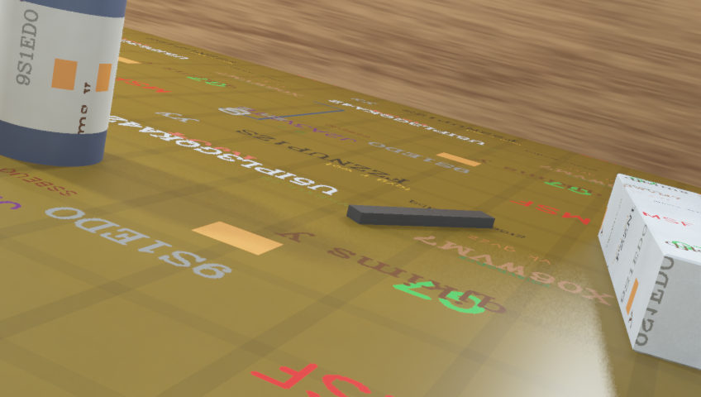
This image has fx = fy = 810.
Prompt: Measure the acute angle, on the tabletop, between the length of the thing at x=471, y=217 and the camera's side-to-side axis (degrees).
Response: 33°

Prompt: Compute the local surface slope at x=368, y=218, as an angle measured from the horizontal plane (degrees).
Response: 90°

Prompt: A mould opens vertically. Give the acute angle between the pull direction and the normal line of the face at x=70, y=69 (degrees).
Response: 90°

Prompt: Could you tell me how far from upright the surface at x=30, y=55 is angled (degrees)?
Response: 0°

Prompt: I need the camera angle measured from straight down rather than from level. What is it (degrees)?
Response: 76°

